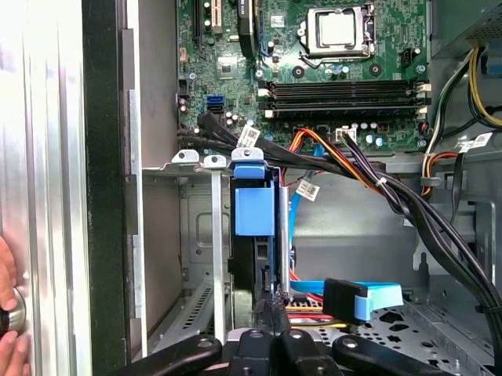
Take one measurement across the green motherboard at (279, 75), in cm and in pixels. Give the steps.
Physical size: about 24.4 cm
Endpoints: (179, 75), (427, 75)
Apparent size = 427 - 179 = 248 px
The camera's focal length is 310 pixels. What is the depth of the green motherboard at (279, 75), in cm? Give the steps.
Distance = focal length * physical size / apparent size = 310 * 24.4 / 248 = 30.5 cm
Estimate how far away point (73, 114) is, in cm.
33.5
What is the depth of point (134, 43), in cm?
16.0
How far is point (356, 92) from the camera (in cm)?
29.5
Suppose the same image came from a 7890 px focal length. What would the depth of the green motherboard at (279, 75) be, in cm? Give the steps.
Distance = focal length * physical size / apparent size = 7890 * 24.4 / 248 = 776.3 cm
